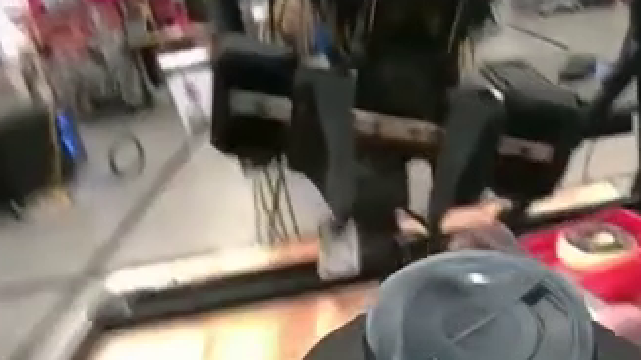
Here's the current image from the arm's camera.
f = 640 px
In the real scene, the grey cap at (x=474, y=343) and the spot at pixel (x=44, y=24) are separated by 5.72 m, point to point.
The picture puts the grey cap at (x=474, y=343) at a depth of 0.08 m.
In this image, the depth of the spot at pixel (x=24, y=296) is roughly 3.26 m.
